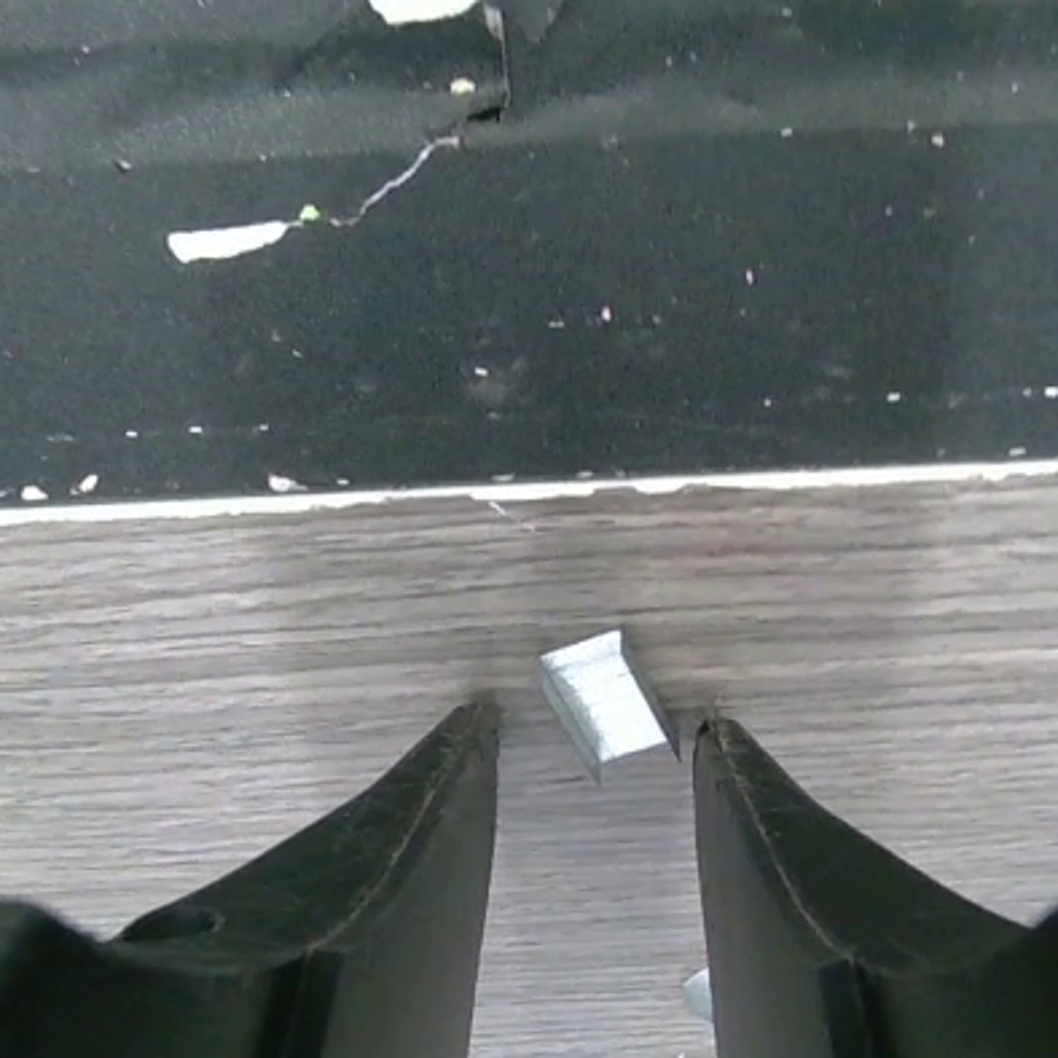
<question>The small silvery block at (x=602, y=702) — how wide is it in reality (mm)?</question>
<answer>13 millimeters</answer>
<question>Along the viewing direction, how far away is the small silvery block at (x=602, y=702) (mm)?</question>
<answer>149 millimeters</answer>
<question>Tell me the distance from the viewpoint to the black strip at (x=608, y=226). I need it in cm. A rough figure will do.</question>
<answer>11 centimeters</answer>
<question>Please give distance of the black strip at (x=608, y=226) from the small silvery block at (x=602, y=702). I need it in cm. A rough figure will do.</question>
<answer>7 centimeters</answer>
